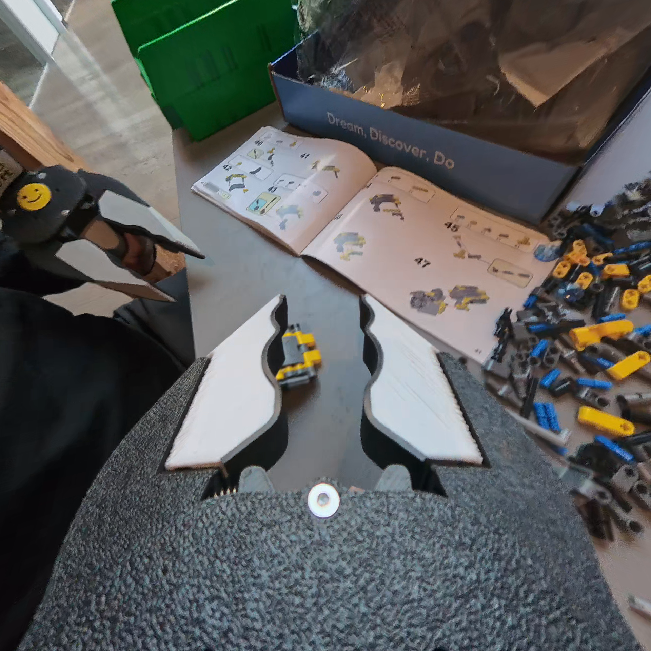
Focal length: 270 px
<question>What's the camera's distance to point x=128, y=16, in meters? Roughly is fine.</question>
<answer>Estimated at 0.39 m.</answer>
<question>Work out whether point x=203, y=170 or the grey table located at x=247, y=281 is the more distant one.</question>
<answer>That would be point x=203, y=170.</answer>
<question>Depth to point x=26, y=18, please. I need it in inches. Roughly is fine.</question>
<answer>110 in, roughly.</answer>
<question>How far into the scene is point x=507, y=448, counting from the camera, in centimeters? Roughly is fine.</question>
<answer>The camera is 7 cm from point x=507, y=448.</answer>
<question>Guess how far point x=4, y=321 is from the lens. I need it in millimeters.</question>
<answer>It's 223 mm away.</answer>
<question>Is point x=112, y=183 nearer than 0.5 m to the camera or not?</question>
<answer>yes</answer>
